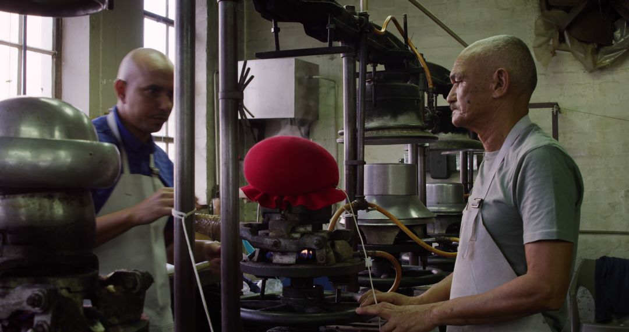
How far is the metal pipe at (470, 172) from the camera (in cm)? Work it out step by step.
Edge pixels: (470, 151), (469, 192)
True size ≈ 31.8 cm
Size in the image = √((470 − 469)² + (192 − 151)²) = 41 px
Focal length ≈ 590 px
Depth = focal length × true size ÷ size in the image = 590 × 31.8 ÷ 41 = 457.6 cm
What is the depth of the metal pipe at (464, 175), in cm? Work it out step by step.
Edge pixels: (464, 150), (465, 194)
True size ≈ 32.4 cm
Size in the image = √((465 − 464)² + (194 − 150)²) = 44 px
Depth = focal length × true size ÷ size in the image = 590 × 32.4 ÷ 44 = 434.5 cm
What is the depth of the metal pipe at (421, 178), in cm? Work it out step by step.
Edge pixels: (422, 144), (422, 202)
True size ≈ 35.3 cm
Size in the image = 202 − 144 = 58 px
Depth = focal length × true size ÷ size in the image = 590 × 35.3 ÷ 58 = 359.1 cm
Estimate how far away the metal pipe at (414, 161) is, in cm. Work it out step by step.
Edge pixels: (411, 144), (419, 197)
True size ≈ 31.8 cm
Size in the image = √((419 − 411)² + (197 − 144)²) = 54 px
Depth = focal length × true size ÷ size in the image = 590 × 31.8 ÷ 54 = 347.4 cm
